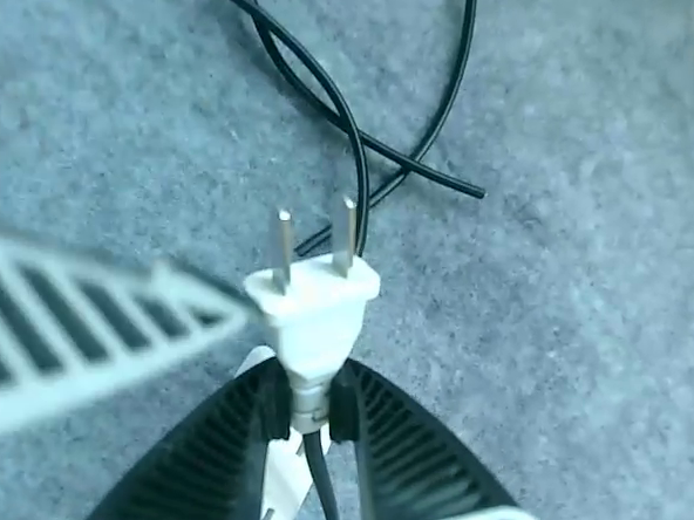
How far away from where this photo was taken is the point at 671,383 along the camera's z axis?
0.579ft

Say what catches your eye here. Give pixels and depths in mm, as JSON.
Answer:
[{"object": "white two-prong plug", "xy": [312, 302], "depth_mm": 102}]

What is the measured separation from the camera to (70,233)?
15.7 cm

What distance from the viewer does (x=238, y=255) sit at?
162mm

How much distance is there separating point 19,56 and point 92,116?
27 millimetres

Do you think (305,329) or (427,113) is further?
(427,113)

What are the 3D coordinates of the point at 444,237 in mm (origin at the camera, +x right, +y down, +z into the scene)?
(32, -7, 170)

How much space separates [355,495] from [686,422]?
11.4 centimetres

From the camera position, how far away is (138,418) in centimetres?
15.6

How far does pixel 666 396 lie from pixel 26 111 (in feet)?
0.724

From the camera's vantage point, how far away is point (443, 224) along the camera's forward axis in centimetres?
17.0

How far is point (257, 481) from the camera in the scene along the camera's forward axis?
9.3cm

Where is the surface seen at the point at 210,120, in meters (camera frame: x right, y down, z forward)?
(-0.042, -0.043, 0.164)

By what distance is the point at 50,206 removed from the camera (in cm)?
15.6

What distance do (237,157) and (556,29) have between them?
0.376ft

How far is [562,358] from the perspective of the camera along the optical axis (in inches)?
6.78

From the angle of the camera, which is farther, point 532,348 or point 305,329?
point 532,348

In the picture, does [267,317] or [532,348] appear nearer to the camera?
[267,317]
